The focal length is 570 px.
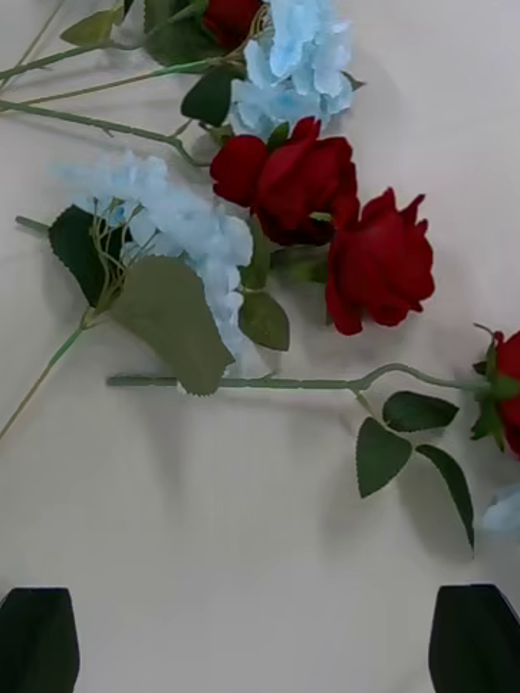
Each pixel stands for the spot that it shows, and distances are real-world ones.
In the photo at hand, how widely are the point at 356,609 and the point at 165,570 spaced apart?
11.5 cm

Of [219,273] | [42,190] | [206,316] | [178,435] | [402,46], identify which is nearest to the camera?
[206,316]

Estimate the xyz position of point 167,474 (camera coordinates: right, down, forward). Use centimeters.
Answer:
(-5.9, 8.1, 36.2)

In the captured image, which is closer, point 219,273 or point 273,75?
point 219,273

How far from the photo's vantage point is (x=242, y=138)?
380 millimetres

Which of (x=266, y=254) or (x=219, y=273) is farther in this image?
(x=266, y=254)

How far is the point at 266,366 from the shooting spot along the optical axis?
38.8cm

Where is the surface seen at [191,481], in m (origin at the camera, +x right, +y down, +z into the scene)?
(-0.044, 0.085, 0.361)

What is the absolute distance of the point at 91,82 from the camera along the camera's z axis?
47.4cm

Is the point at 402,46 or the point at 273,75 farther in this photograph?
the point at 402,46

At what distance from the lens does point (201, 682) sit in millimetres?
323

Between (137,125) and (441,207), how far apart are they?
25.5cm

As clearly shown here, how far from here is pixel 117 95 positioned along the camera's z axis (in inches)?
18.47

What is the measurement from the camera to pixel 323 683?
1.065 ft

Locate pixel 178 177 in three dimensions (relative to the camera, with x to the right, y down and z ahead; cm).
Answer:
(-6.4, -13.5, 44.1)

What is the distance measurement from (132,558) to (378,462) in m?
0.159

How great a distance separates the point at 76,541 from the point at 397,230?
275mm

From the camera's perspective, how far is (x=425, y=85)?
0.479 meters

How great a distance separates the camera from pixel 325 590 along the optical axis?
1.119 feet

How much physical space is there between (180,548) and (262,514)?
0.054 metres

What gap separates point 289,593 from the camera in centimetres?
34.0

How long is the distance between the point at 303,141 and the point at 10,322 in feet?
0.791

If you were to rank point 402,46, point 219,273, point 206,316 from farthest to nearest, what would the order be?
point 402,46 → point 219,273 → point 206,316
